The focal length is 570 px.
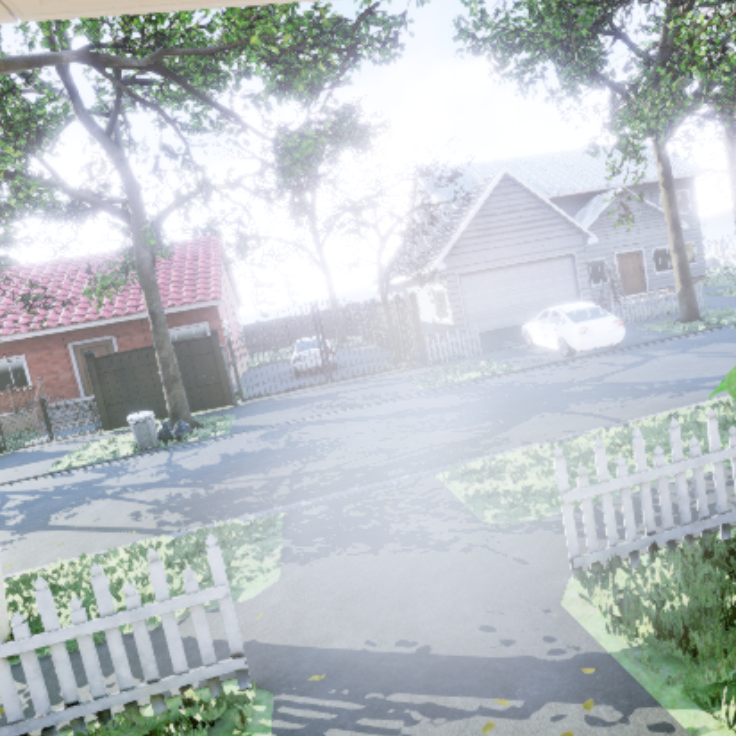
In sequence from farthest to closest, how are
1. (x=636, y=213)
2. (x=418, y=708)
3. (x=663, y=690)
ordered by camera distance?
1. (x=636, y=213)
2. (x=418, y=708)
3. (x=663, y=690)

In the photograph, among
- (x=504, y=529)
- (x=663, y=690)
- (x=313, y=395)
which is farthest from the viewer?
(x=313, y=395)

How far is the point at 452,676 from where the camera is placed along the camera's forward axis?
3990 millimetres

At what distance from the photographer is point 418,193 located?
115ft

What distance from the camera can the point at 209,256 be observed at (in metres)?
27.2

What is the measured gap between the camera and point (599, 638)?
4.01 m

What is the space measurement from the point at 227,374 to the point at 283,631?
15.0 metres

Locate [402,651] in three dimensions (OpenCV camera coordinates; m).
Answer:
(0.29, 2.18, 4.44)

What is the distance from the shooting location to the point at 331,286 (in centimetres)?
3626

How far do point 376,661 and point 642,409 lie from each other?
7623 mm

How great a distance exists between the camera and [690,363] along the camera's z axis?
42.2ft

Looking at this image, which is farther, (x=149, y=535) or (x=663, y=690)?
(x=149, y=535)

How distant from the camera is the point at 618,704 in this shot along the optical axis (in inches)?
131

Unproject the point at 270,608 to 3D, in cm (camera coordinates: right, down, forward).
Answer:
(-90, 229, 561)

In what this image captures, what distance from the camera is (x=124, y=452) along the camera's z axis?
1535cm

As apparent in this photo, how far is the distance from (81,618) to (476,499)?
456cm

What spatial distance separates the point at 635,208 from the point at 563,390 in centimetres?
1981

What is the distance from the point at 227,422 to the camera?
55.9ft

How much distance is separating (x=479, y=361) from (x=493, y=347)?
236 cm

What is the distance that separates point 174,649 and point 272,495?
5.14m

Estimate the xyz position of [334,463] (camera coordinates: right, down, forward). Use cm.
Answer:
(-55, 175, 1064)

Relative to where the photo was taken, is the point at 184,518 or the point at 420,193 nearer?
the point at 184,518
